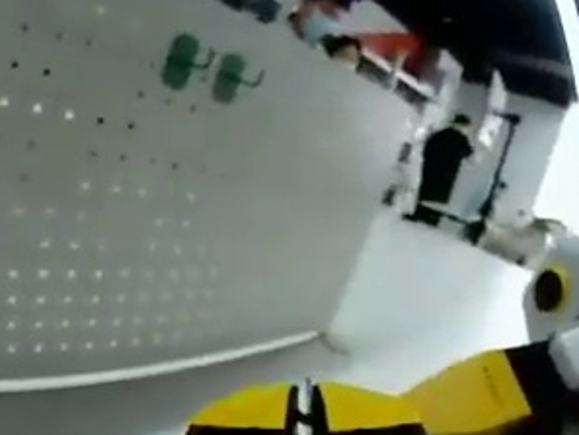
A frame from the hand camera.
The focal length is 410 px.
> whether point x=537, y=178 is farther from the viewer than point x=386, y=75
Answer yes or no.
yes
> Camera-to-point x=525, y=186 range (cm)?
468 centimeters
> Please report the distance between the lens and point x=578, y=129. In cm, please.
428 centimeters
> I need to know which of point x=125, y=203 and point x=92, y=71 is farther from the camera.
point x=125, y=203
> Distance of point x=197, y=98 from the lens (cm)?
33 centimeters
